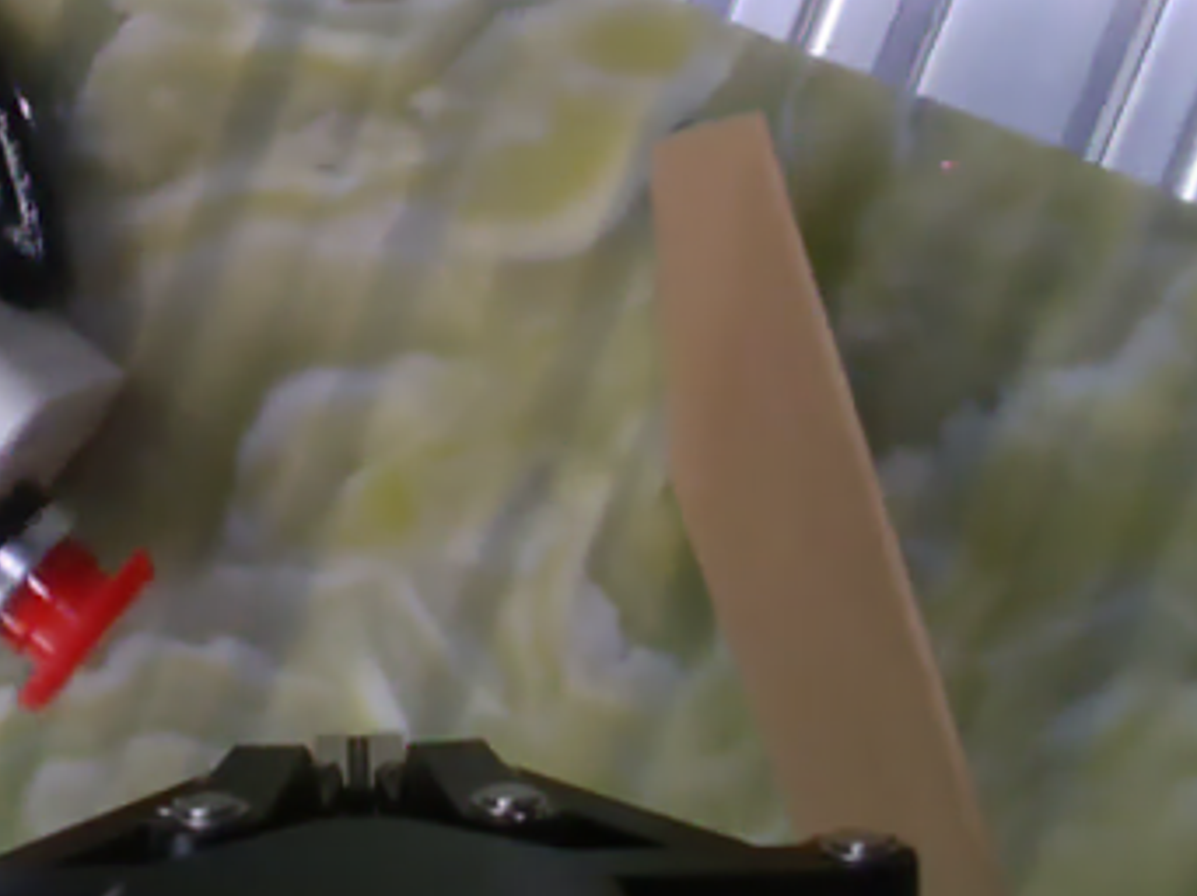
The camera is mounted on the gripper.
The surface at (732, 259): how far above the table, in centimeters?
4.0 cm.
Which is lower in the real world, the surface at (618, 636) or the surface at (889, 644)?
The surface at (618, 636).
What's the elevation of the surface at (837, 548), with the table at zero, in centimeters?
7.3 cm.
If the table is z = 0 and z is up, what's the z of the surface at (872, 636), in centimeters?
8.3 cm.
